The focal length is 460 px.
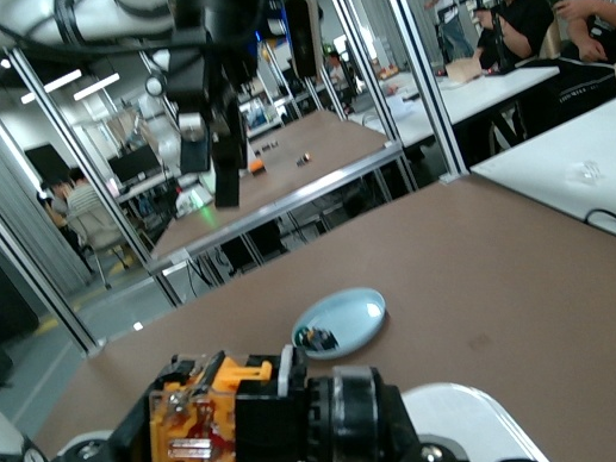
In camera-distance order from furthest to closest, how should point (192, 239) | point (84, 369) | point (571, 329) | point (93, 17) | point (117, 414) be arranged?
point (192, 239), point (84, 369), point (117, 414), point (571, 329), point (93, 17)

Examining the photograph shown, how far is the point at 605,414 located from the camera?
1.571 ft

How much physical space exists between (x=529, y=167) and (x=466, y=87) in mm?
1390

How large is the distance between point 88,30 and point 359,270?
71.2 centimetres

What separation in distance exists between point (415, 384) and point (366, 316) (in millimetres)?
209

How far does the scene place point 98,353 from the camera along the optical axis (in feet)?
4.285

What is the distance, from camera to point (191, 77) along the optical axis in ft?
1.051

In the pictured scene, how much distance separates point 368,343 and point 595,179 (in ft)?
1.897

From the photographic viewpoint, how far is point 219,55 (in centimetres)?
33.7

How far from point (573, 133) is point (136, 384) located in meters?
1.227

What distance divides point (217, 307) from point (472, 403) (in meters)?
0.909

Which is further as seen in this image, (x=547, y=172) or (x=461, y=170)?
(x=461, y=170)

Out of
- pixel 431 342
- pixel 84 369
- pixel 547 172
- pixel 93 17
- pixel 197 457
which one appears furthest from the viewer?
pixel 84 369

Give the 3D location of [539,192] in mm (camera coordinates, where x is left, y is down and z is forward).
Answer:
(-492, -82, 979)

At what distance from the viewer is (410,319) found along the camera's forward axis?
78.3 centimetres

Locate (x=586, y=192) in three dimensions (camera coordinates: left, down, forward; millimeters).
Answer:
(-544, -75, 895)

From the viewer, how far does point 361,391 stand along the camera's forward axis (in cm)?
12.6

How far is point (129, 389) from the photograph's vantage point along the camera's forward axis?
101.7 cm

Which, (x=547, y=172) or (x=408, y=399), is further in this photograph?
(x=547, y=172)

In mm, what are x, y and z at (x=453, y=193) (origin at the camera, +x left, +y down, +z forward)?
(-371, -95, 1178)

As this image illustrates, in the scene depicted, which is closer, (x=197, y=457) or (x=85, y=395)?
(x=197, y=457)

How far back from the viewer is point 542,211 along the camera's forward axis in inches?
35.80

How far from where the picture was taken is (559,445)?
0.470m
